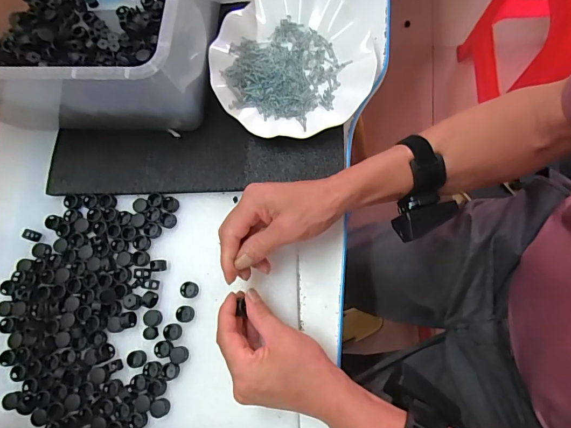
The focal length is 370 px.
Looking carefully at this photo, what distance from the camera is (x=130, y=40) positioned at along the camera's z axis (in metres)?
0.478

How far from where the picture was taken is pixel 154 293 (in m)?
0.410

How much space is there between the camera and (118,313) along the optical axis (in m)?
0.410

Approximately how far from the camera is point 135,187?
17.45 inches

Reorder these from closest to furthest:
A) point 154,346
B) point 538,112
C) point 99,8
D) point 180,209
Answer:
point 538,112 < point 154,346 < point 180,209 < point 99,8

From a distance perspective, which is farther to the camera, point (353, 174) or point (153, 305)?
point (153, 305)

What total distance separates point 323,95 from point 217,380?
1.083 ft

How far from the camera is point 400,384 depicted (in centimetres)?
34.6

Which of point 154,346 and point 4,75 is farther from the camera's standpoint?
point 154,346

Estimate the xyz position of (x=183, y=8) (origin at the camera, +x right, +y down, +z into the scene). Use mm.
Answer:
(-117, -239, 458)

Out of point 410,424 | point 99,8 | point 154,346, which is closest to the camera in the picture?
point 410,424

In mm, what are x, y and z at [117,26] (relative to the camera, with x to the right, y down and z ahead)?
(-206, -233, 493)

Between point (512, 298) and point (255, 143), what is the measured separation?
1.146ft

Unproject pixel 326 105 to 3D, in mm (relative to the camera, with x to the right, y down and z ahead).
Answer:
(47, -123, 426)

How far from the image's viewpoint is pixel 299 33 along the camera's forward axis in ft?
1.489

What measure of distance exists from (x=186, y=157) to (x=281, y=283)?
18.1cm

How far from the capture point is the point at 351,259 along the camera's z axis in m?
0.528

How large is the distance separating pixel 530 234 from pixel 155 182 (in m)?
0.454

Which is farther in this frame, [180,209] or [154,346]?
[180,209]

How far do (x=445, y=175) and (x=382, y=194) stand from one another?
68mm

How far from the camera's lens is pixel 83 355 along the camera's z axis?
40.2cm

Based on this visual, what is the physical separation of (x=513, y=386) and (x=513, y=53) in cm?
114.4

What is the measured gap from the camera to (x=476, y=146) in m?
0.363
